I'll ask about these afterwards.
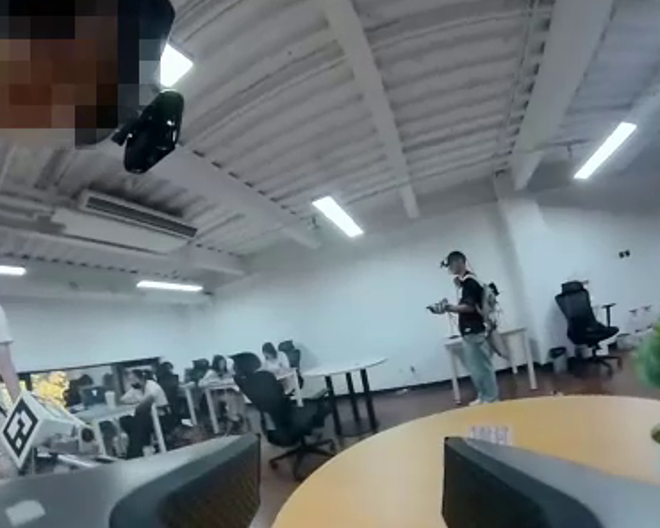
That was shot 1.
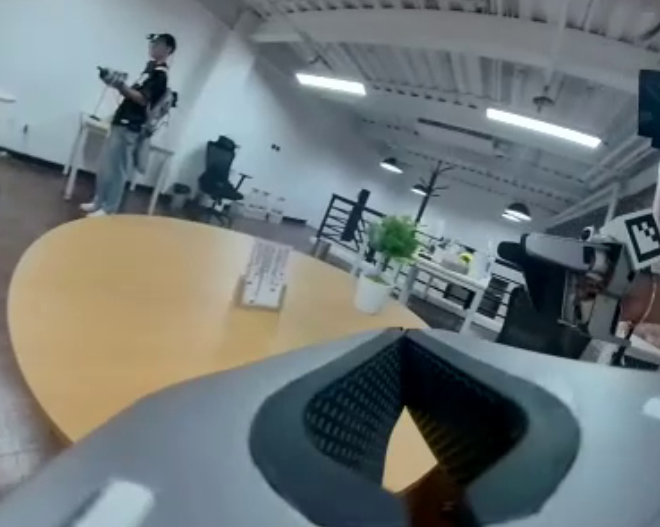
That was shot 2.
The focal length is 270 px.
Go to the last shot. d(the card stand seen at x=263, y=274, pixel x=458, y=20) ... 2.60 metres
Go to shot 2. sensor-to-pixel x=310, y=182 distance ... 5.76 metres
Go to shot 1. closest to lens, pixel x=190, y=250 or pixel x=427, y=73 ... pixel x=427, y=73
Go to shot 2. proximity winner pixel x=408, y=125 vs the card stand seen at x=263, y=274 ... the card stand seen at x=263, y=274
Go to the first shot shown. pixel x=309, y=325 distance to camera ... 4.54 metres
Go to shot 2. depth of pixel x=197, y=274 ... 0.67 metres
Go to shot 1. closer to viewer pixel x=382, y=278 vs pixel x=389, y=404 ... pixel x=389, y=404
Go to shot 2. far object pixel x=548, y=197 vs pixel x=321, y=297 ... pixel x=548, y=197
